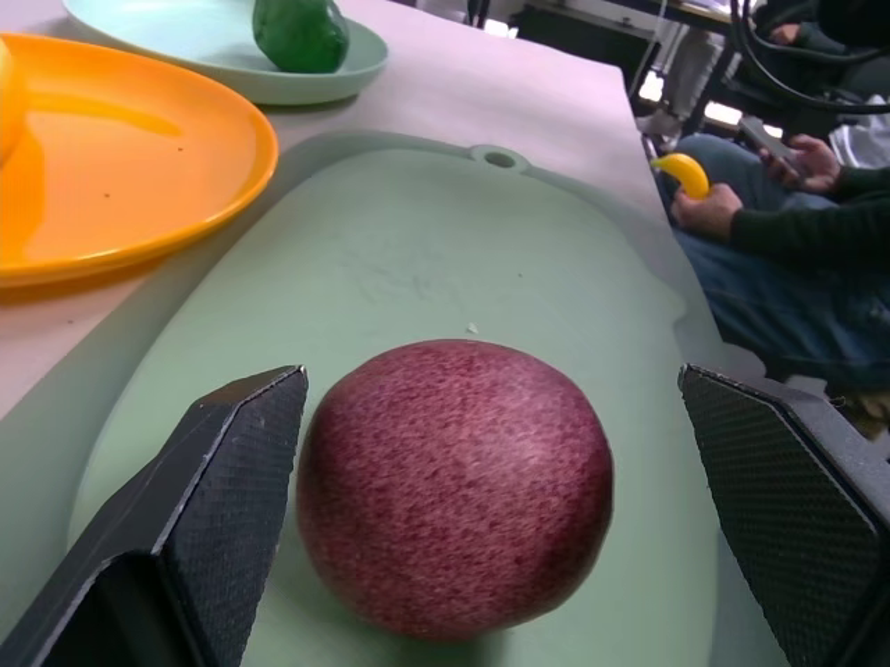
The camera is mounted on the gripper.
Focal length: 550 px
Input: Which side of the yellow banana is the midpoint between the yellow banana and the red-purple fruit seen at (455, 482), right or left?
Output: Left
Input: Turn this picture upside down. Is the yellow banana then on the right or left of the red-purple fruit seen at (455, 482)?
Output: Left
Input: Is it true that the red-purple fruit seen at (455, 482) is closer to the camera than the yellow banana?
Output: Yes
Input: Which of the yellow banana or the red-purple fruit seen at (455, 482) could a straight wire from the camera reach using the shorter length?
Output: The red-purple fruit
